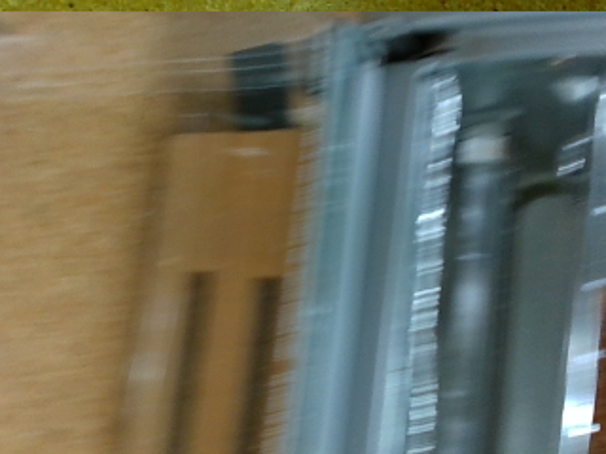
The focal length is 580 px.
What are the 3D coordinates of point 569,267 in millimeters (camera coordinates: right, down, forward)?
(68, 11, 155)

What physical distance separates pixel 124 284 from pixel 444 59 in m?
0.115

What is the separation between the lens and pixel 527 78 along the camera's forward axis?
0.161 metres

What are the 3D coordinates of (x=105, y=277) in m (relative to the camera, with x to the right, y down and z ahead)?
(-0.061, 0.016, 0.172)

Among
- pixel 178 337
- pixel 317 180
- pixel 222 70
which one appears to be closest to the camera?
pixel 317 180

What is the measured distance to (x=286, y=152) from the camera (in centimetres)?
17.2

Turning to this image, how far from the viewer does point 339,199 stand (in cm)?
15.8

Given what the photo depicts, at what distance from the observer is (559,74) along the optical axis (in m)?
0.157

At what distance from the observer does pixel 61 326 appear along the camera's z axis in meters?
0.160

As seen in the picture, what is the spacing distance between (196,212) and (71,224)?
0.122ft

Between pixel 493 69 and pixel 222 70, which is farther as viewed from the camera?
pixel 222 70

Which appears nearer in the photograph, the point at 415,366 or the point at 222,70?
the point at 415,366

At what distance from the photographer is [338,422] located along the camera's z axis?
159mm

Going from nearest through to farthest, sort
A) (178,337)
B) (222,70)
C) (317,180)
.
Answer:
(317,180), (178,337), (222,70)

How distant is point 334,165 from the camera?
158 millimetres

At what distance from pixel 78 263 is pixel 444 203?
10.6cm

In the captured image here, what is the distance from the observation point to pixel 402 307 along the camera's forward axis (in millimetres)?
164

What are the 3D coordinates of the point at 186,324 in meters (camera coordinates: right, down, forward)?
(-0.039, 0.031, 0.180)

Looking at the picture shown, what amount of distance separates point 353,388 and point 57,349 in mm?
82

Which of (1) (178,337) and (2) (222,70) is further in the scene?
(2) (222,70)

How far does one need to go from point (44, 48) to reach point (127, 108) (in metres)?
0.031

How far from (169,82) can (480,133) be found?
0.099m

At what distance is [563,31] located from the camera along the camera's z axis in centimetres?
15.0
